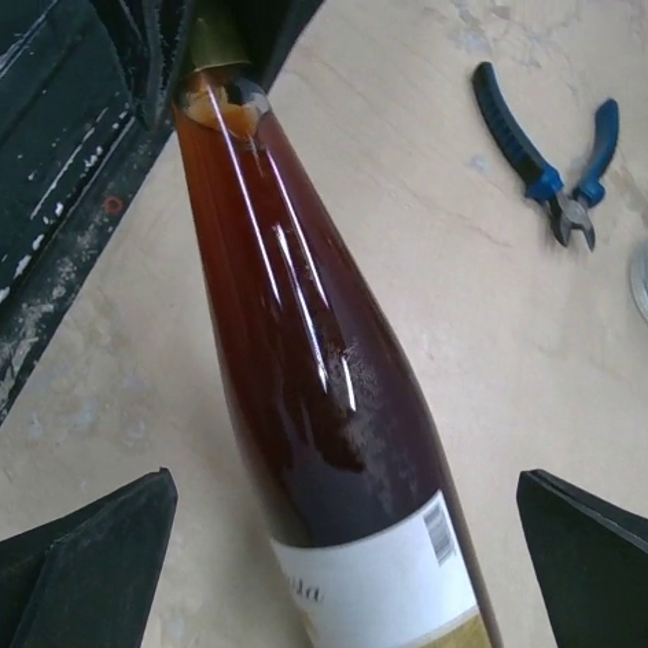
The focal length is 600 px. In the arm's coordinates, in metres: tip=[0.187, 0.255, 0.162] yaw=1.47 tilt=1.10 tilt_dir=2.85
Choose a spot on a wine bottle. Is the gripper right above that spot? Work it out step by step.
Wine bottle: pixel (338, 442)
Going straight down, the gripper lands at: (288, 498)
Error right in the picture ≈ 0.010 m
Error up in the picture ≈ 0.016 m
Picture right, in the arm's axes = (cos(yaw), sin(yaw)) = (cos(1.47), sin(1.47)) = (0.101, 0.995)
Picture up, in the arm's axes = (-sin(yaw), cos(yaw)) = (-0.995, 0.101)
Move = error right × picture right + error up × picture up = 0.010 × (0.101, 0.995) + 0.016 × (-0.995, 0.101) = (-0.015, 0.012) m
New position = tip + move = (0.187, 0.255) + (-0.015, 0.012) = (0.172, 0.267) m
Length of the move = √((-0.015)² + 0.012²) = 0.019 m
Lined up (within 0.02 m)? 0.019 < 0.02, so yes
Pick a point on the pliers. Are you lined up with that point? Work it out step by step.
Pliers: pixel (540, 177)
Going straight down, the gripper lands at: (288, 498)
Error right in the picture ≈ 0.193 m
Error up in the picture ≈ 0.221 m
Picture right, in the arm's axes = (cos(yaw), sin(yaw)) = (cos(1.47), sin(1.47)) = (0.101, 0.995)
Picture up, in the arm's axes = (-sin(yaw), cos(yaw)) = (-0.995, 0.101)
Move = error right × picture right + error up × picture up = 0.193 × (0.101, 0.995) + 0.221 × (-0.995, 0.101) = (-0.200, 0.214) m
New position = tip + move = (0.187, 0.255) + (-0.200, 0.214) = (-0.013, 0.469) m
Length of the move = √((-0.200)² + 0.214²) = 0.293 m
Lined up (within 0.02 m)? 0.293 ≥ 0.02, so no
